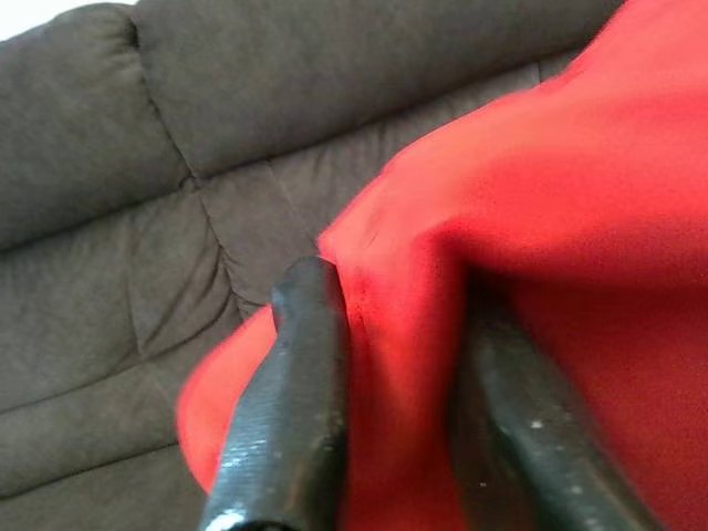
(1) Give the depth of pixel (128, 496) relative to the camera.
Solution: Roughly 21.2 in.
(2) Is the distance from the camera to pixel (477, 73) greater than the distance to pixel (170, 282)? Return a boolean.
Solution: False
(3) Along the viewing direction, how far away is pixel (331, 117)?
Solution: It's about 19.1 in away.
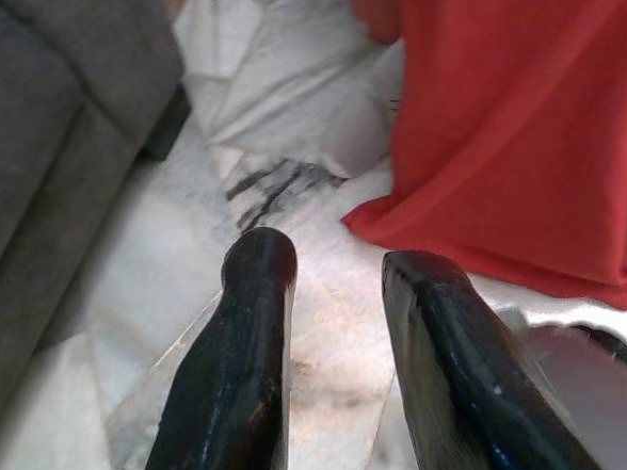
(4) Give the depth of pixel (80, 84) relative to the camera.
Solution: Roughly 21.3 in.
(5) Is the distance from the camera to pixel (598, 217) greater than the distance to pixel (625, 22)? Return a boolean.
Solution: True
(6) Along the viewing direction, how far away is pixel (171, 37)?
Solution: It's about 25.7 in away.
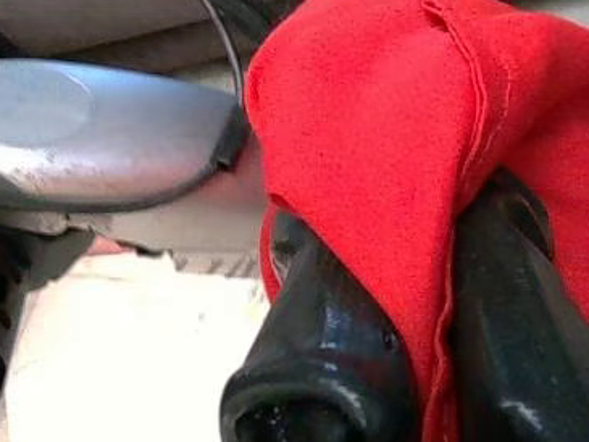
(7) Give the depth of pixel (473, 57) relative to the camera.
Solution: Roughly 2.9 in.
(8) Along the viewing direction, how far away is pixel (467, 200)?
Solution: It's about 2.7 in away.
